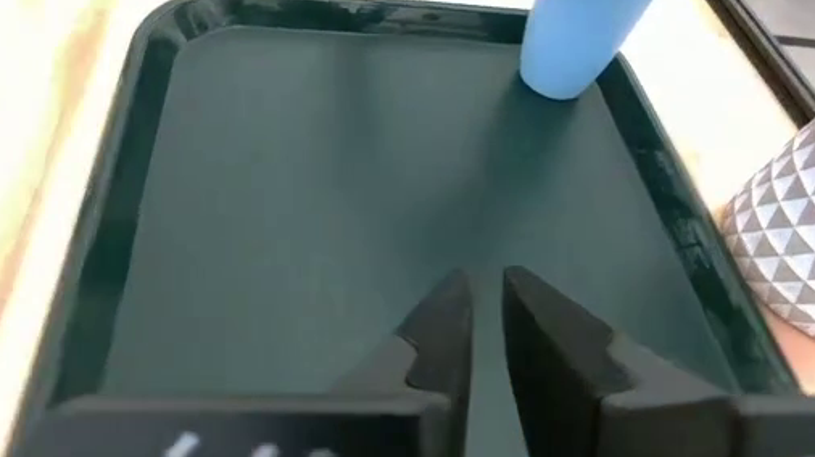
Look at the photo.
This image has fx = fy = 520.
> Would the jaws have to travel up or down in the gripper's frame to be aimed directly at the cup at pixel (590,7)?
up
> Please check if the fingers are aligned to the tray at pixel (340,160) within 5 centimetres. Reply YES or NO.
NO
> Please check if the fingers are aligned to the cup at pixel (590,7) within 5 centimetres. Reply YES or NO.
NO
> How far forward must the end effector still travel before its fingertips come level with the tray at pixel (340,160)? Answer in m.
0.205 metres
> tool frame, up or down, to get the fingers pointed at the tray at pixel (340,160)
down
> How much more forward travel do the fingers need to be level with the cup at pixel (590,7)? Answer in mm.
243 millimetres
